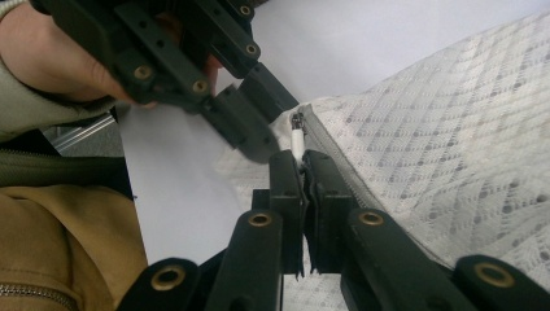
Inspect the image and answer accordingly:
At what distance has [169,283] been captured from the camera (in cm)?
5.3

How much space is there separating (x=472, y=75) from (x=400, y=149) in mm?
74

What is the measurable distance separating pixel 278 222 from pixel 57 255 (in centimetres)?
22.0

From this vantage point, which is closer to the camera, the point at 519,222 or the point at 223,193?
the point at 519,222

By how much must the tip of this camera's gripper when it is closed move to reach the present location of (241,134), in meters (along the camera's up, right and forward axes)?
(0.016, -0.024, 0.018)

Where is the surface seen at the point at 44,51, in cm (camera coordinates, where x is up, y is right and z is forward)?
(5.3, -11.6, 14.2)

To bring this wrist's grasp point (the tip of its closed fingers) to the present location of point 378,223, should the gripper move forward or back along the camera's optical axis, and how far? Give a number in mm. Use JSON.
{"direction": "back", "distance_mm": 46}

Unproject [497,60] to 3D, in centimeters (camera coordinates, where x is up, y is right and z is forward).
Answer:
(6.2, 14.5, 18.2)

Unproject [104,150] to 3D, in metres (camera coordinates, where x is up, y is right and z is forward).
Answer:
(0.020, -0.795, 1.312)

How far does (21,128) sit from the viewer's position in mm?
205

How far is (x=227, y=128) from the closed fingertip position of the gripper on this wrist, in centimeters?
4.1

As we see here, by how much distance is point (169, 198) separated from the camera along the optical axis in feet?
0.64

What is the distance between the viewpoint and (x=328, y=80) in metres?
0.21

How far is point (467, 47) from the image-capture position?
0.19 metres

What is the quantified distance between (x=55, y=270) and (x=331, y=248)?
218 millimetres

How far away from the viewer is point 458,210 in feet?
0.43

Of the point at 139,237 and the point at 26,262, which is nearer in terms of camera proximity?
the point at 26,262

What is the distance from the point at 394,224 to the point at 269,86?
0.10 metres

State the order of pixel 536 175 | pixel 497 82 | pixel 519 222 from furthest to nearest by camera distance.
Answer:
pixel 497 82 → pixel 536 175 → pixel 519 222

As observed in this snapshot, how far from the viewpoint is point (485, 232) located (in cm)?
11.9

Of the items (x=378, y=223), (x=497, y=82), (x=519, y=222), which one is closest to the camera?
(x=378, y=223)

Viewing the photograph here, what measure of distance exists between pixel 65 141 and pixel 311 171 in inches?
66.21

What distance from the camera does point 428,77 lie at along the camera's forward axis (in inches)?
7.38

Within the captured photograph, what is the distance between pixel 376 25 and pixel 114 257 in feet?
0.91

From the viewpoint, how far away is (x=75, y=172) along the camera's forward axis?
0.931 ft

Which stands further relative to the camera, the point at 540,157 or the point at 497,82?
the point at 497,82

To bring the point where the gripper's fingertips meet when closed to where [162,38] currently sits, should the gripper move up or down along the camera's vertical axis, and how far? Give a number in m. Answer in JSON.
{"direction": "up", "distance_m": 0.055}
